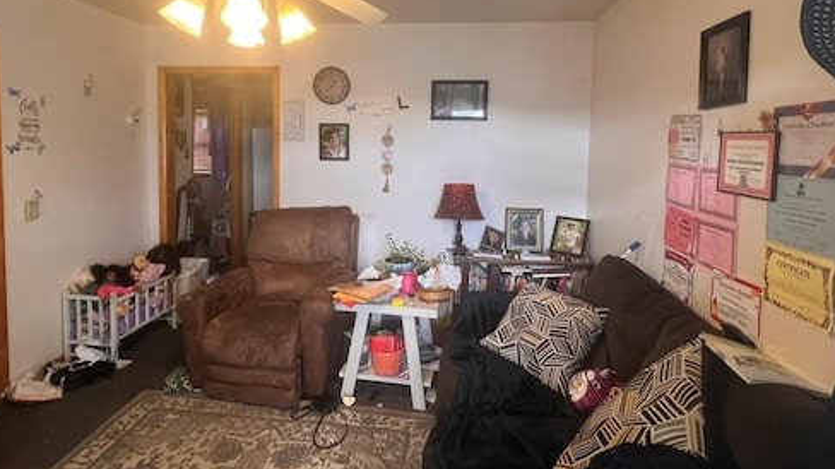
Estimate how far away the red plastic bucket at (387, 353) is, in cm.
260.9
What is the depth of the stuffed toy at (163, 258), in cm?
351.4
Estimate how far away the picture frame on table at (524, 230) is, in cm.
341.4
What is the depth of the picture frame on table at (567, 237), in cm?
324.0
